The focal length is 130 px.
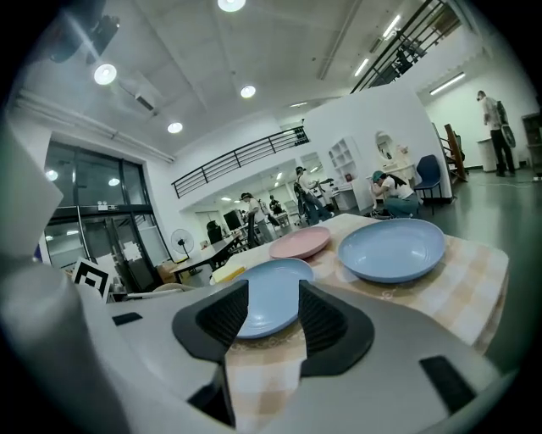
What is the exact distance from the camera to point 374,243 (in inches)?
11.70

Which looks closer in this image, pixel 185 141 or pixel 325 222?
pixel 325 222

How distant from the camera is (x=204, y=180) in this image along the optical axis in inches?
184.67

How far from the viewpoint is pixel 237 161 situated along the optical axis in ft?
15.167

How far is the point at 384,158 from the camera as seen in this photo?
6.516 ft

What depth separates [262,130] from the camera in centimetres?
464.1

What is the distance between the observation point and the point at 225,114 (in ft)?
14.213

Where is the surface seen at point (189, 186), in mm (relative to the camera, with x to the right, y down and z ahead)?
(-3409, -1321, 4651)

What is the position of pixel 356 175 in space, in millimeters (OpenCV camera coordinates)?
(2196, -1158, 2929)

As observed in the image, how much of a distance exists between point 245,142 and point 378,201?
16.296 feet

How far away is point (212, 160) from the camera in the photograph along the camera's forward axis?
4605mm

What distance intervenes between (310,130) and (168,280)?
681.1 centimetres

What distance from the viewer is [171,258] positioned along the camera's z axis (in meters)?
3.732

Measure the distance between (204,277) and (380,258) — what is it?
3725mm

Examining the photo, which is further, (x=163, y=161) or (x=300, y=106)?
(x=300, y=106)

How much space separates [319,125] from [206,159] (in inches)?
175.06

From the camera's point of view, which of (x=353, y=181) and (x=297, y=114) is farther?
(x=297, y=114)

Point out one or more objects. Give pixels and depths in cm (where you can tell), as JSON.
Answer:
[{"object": "checked cloth", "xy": [475, 280]}, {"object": "pink plate", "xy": [301, 243], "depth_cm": 51.5}, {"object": "person", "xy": [386, 193]}]
